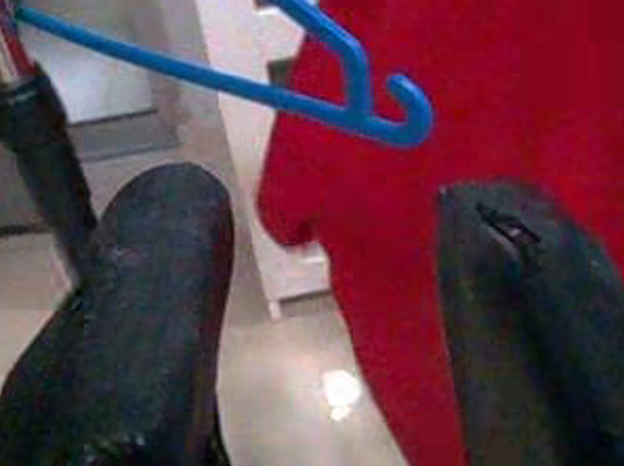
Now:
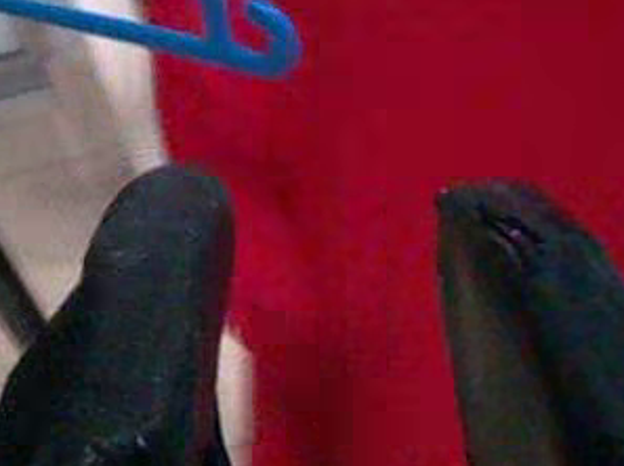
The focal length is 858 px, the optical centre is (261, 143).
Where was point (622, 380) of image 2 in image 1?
on the gripper
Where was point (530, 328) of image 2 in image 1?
on the gripper
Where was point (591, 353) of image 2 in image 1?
on the gripper
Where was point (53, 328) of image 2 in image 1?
on the gripper
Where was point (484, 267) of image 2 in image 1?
on the gripper
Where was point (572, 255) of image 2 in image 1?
on the gripper
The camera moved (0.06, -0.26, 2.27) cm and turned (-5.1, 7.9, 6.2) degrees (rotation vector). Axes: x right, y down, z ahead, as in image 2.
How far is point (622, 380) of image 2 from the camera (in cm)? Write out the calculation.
In image 1: it moves with the camera, so can't triangulate
Depth ≈ 6.4 cm
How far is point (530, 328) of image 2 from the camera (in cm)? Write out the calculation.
In image 1: it moves with the camera, so can't triangulate
Depth ≈ 7.1 cm
